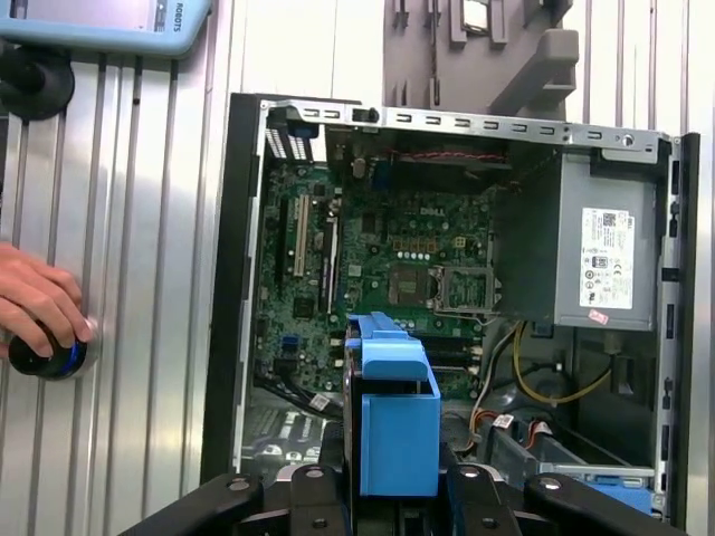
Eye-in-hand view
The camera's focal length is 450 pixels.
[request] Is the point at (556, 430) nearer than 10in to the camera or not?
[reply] no
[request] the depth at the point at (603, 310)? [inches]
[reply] 13.5
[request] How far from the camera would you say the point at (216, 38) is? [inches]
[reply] 19.8
